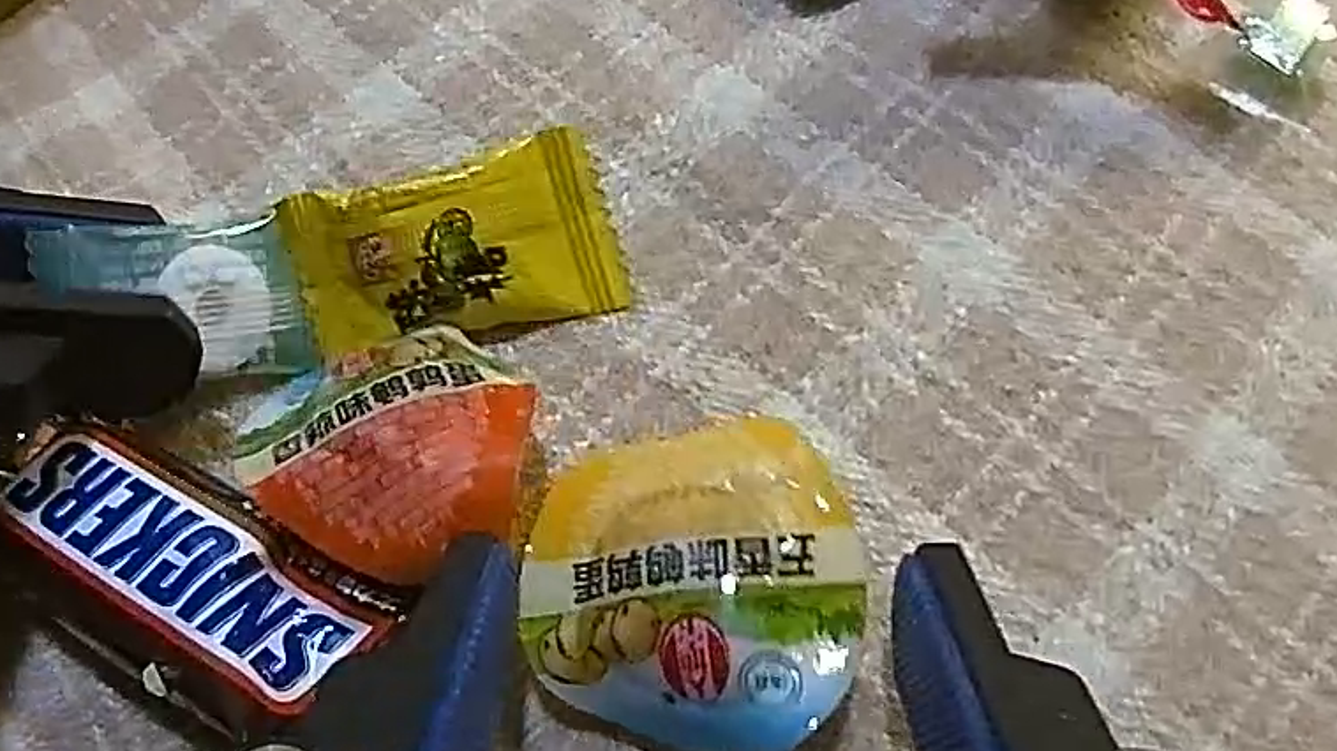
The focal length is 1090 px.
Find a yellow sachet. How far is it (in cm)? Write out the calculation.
Pixel: (494, 240)
Endpoints: (302, 292), (608, 212)
Span in pixels = √((608 - 302)² + (292 - 212)²) = 316 px
Physical span ≈ 4.6 cm
Depth = focal length × physical span / span in pixels = 1090 × 4.6 / 316 = 15.9 cm
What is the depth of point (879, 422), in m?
0.148
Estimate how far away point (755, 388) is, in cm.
15.2
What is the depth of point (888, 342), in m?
0.154
